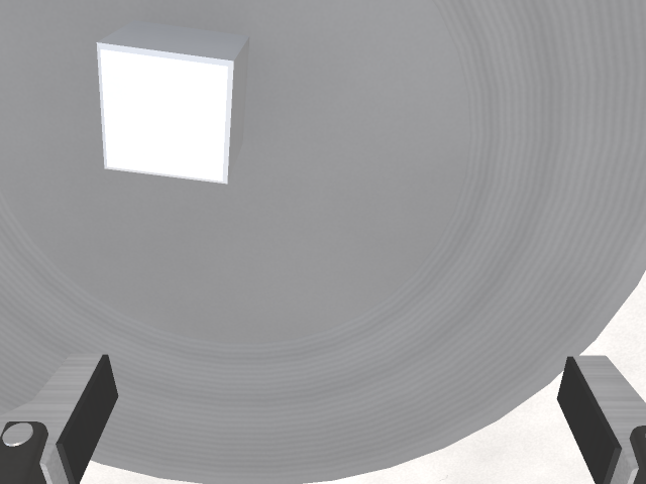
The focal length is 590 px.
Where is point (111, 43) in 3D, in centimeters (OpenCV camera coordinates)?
(-3.7, -3.5, 10.3)

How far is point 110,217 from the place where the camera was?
14.6 cm

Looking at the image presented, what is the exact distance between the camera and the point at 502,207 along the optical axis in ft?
0.453

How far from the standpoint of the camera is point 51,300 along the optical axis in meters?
0.155

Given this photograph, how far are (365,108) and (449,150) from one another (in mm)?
22

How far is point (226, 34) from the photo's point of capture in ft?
0.396

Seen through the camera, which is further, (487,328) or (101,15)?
(487,328)

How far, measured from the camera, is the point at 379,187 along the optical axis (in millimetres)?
140

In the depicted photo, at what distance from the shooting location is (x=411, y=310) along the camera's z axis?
155 mm

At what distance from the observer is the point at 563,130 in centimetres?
12.5

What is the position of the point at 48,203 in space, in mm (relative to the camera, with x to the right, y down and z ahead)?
(-67, -10, 144)

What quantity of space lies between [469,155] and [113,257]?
93 mm

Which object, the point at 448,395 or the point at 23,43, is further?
the point at 448,395

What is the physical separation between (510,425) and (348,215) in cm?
9.3

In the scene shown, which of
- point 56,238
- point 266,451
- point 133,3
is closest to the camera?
point 133,3

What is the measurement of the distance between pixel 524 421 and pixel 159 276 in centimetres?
12.0

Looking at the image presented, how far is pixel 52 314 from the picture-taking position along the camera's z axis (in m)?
0.156
